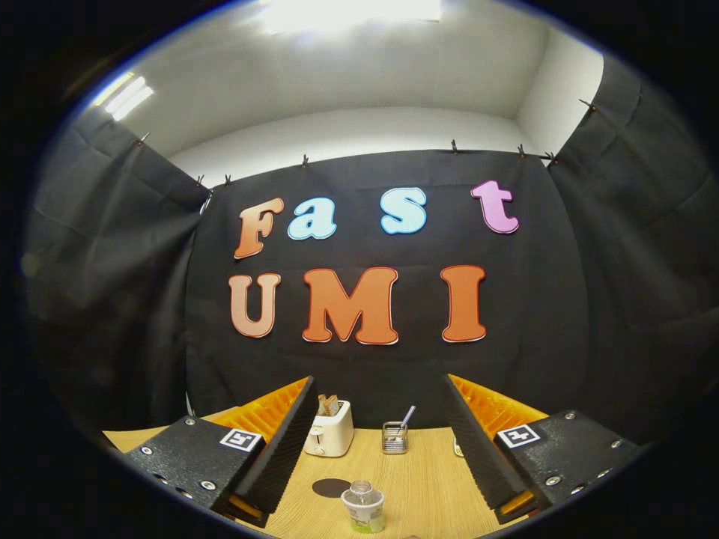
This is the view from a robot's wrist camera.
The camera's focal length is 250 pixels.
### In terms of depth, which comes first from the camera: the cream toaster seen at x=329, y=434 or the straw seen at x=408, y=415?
The cream toaster.

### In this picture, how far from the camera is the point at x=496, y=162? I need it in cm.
Approximately 102.3 cm.

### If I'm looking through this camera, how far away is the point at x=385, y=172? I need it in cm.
Approximately 109.6 cm.

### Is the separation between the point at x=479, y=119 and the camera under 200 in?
Yep.

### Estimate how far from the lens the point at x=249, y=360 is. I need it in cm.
Approximately 90.3 cm.

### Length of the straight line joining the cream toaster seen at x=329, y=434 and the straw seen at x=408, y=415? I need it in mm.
Approximately 283 mm.

